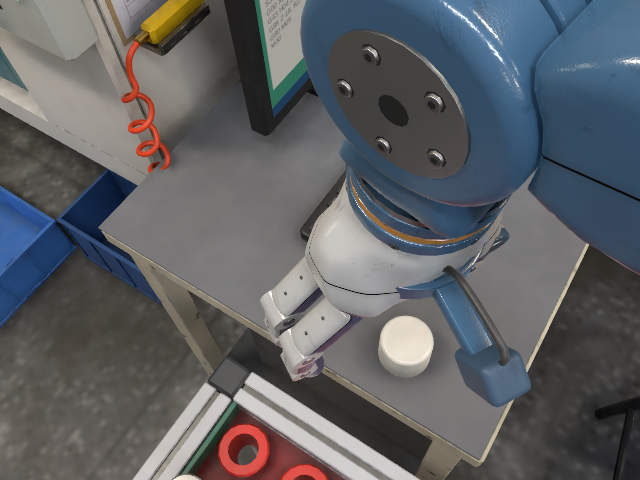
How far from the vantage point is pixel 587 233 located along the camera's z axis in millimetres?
133

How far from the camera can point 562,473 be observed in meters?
1.336

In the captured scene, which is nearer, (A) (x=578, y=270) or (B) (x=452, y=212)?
(B) (x=452, y=212)

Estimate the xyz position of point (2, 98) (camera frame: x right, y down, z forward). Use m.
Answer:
(-0.623, -0.278, 1.166)

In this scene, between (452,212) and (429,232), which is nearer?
(452,212)

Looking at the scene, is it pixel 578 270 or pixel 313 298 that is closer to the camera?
pixel 313 298

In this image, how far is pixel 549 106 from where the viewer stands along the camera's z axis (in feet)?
0.376

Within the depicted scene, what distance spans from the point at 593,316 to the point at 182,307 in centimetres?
105.2

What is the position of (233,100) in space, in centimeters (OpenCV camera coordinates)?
(-14.3, -23.1, 98.5)

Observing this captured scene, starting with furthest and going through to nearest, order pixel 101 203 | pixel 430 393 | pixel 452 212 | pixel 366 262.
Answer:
pixel 101 203 → pixel 430 393 → pixel 366 262 → pixel 452 212

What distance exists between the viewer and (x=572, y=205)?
0.130m

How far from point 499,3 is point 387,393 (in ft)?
2.145

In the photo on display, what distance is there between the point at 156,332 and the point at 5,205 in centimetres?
65.6

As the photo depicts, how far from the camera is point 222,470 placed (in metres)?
0.686

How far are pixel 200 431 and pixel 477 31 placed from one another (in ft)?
2.121

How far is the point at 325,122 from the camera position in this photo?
0.951m

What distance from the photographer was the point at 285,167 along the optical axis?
908 mm

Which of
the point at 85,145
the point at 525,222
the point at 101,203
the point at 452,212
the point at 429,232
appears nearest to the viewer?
the point at 452,212

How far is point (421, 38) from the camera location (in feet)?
0.391

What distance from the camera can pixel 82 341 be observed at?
61.17 inches

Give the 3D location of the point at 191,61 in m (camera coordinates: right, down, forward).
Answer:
(-0.204, -0.283, 0.942)

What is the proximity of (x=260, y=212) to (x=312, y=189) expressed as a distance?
85 mm

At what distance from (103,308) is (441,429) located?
115.8cm
